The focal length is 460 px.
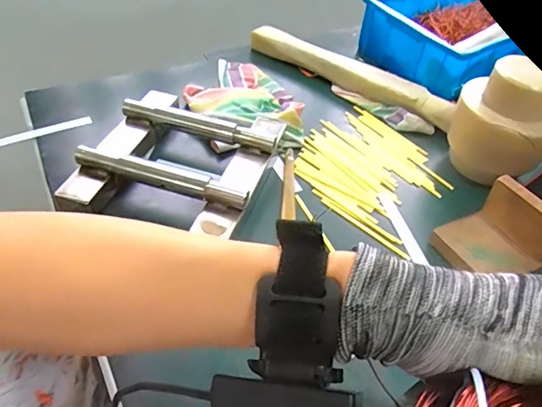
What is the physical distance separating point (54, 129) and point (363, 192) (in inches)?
14.39

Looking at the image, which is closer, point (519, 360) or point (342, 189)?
point (519, 360)

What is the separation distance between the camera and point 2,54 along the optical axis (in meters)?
1.194

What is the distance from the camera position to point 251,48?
72.1 centimetres

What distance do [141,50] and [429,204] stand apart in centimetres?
124.6

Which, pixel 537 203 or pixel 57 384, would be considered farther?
pixel 57 384

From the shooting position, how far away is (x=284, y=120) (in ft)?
1.841

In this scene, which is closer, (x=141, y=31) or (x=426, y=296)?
(x=426, y=296)

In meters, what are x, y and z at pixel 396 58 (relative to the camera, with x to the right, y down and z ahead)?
(0.190, -0.218, 0.692)

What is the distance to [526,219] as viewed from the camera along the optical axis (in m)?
0.426

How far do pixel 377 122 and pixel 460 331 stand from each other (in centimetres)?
45.3

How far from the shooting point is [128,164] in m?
0.439

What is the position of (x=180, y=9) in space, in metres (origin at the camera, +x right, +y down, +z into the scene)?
(-0.275, -0.588, 1.387)

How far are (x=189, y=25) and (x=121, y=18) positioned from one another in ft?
0.674

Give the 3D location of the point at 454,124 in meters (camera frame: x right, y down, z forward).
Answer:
(0.214, -0.092, 0.535)

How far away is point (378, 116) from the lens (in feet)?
2.022

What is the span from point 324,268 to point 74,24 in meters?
1.325

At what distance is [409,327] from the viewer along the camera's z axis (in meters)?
0.190

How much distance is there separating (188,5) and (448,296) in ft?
4.544

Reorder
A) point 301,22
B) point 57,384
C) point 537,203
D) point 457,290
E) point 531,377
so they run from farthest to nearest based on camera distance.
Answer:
point 301,22, point 57,384, point 537,203, point 457,290, point 531,377

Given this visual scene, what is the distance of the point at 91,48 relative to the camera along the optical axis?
1.389 metres

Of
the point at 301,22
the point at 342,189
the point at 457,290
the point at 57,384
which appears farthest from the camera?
the point at 301,22

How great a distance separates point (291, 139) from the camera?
0.559m
